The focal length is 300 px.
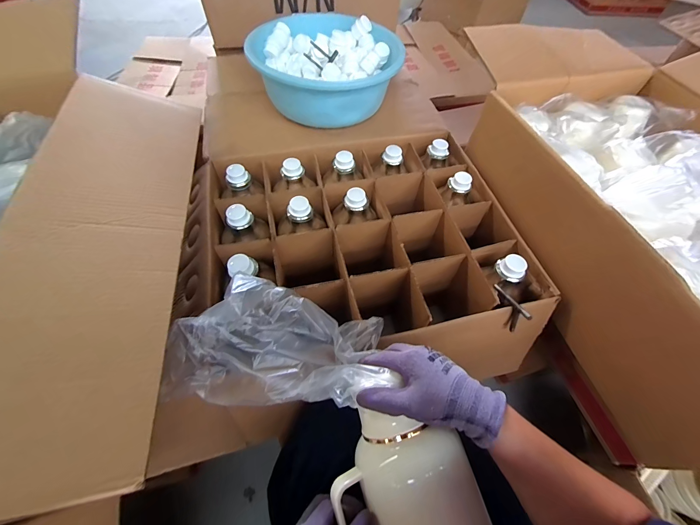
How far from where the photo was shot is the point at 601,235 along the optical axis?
461 millimetres

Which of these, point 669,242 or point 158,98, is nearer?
point 669,242

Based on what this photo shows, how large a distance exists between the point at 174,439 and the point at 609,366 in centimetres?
66.5

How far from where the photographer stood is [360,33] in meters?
0.737

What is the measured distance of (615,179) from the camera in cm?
54.2

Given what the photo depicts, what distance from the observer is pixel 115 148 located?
0.497m

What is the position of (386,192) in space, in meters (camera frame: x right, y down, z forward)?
(0.082, -0.158, 0.674)

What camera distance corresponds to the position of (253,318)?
403 mm

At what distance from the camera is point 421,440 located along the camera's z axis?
0.338m

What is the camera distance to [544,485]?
295 millimetres

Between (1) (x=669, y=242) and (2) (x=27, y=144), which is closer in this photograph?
(1) (x=669, y=242)

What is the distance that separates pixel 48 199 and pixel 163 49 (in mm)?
1164

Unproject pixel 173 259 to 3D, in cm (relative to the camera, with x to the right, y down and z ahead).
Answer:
(-24.8, -0.4, 42.3)

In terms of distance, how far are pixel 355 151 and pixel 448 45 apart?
103.1 centimetres

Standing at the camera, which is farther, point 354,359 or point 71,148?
point 71,148

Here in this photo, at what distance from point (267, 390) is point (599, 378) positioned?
0.527m

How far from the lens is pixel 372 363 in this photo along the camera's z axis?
357mm

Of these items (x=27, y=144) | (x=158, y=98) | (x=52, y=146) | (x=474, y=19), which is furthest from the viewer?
(x=474, y=19)

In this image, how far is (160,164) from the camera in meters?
0.510

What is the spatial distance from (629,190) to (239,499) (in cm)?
98.4

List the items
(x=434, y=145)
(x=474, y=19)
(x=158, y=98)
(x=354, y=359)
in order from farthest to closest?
(x=474, y=19)
(x=434, y=145)
(x=158, y=98)
(x=354, y=359)

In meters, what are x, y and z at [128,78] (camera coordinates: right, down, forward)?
(-0.813, -0.676, 1.106)

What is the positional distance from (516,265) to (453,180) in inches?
8.90
